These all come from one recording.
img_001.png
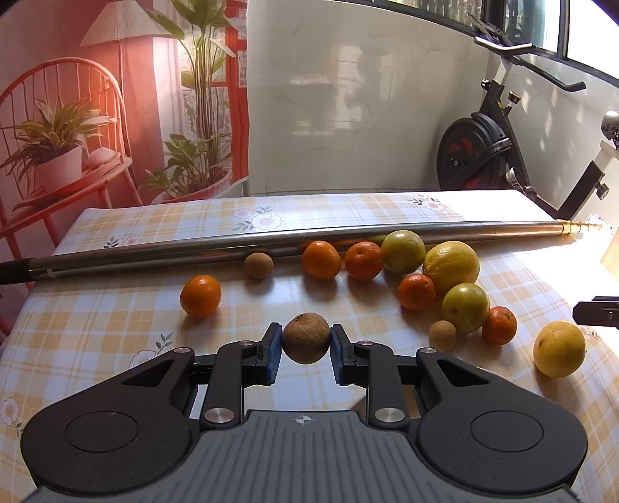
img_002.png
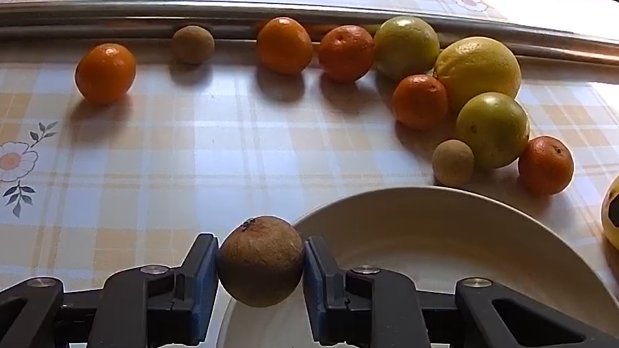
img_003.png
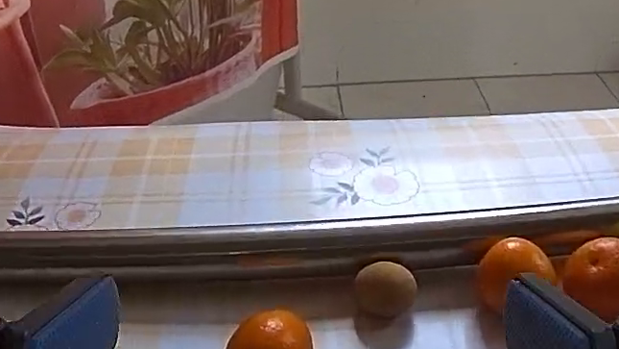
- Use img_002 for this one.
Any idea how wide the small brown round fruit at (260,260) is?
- Something like 26 mm.
